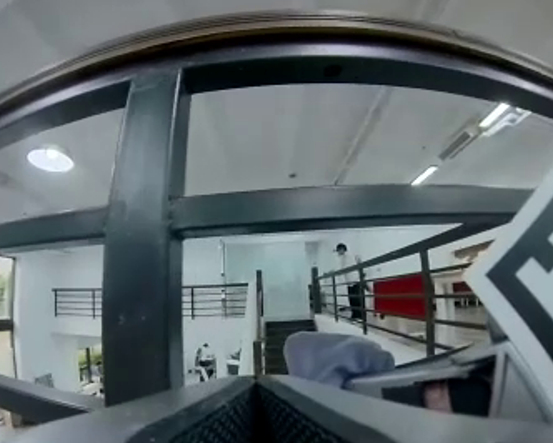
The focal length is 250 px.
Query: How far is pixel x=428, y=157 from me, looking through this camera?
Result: approximately 211.4 inches
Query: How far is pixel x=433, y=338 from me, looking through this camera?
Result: approximately 63.2 inches
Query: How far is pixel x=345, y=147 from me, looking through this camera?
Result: approximately 210.0 inches
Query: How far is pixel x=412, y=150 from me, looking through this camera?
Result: approximately 203.4 inches
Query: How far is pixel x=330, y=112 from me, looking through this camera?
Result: approximately 168.4 inches
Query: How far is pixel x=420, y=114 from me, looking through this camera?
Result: approximately 158.5 inches
